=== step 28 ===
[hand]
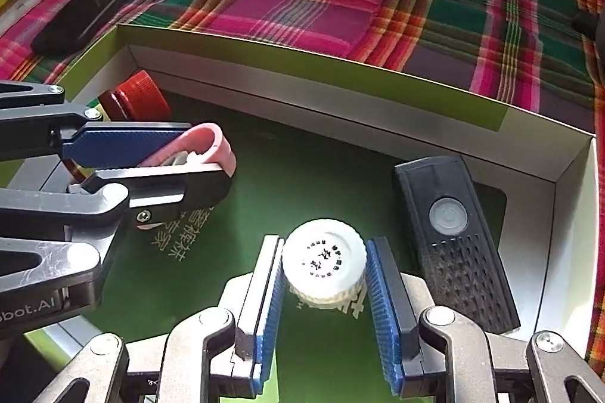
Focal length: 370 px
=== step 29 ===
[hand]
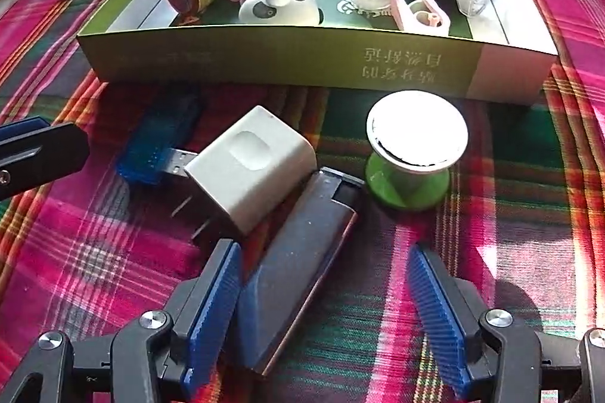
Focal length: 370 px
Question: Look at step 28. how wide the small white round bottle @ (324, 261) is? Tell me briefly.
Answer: That'd be about 0.026 m.

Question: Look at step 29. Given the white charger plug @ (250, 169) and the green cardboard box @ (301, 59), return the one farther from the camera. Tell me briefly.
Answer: My answer is the green cardboard box.

